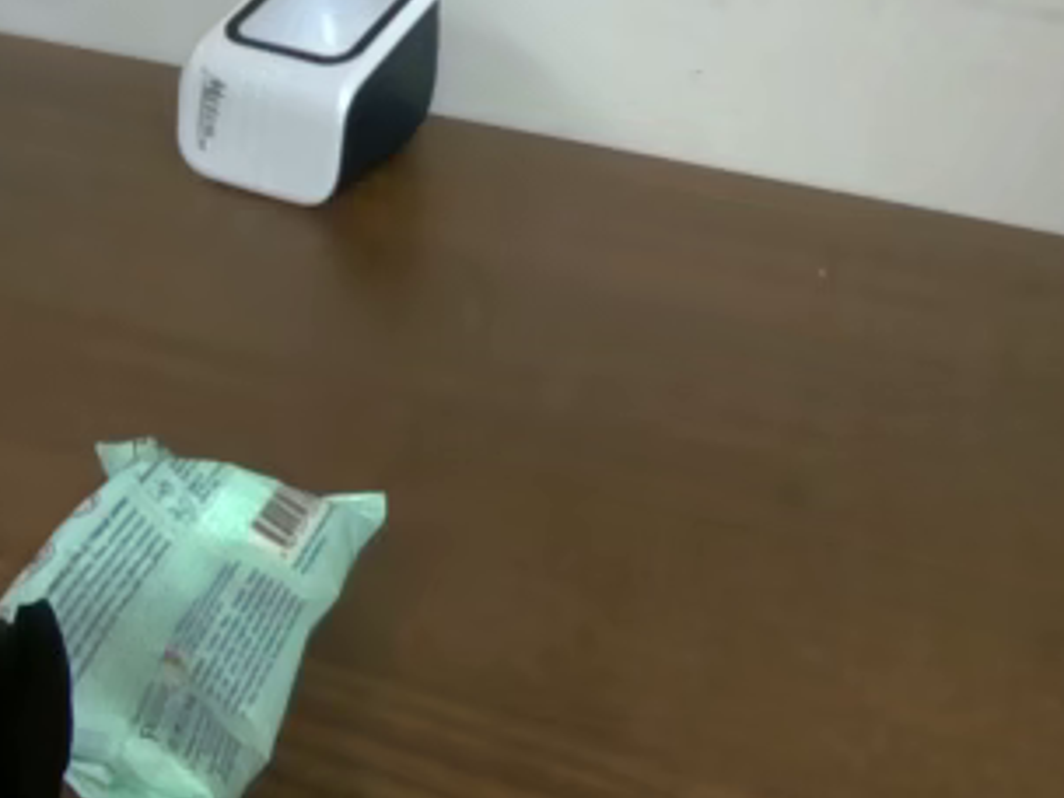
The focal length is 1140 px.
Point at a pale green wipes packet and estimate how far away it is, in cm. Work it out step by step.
Position in the image: (187, 572)
Endpoints: (54, 537), (292, 686)
Apparent span = sqrt((292 - 54)**2 + (686 - 537)**2) = 281 px
Actual span ~ 6.7 cm
Depth = focal length * actual span / apparent span = 1140 * 6.7 / 281 = 27.2 cm
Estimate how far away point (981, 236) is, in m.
0.59
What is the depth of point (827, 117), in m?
0.60
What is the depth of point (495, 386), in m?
0.43
